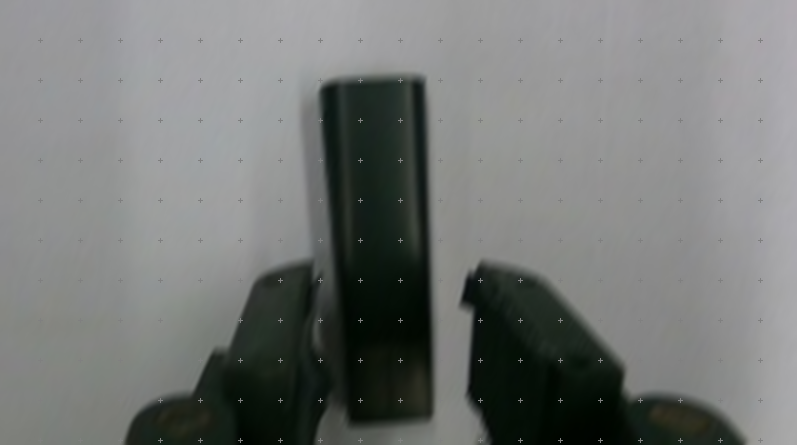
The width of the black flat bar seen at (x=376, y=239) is 22 mm.
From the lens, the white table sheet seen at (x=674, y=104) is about 122 mm away.
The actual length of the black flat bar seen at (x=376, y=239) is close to 61 mm.
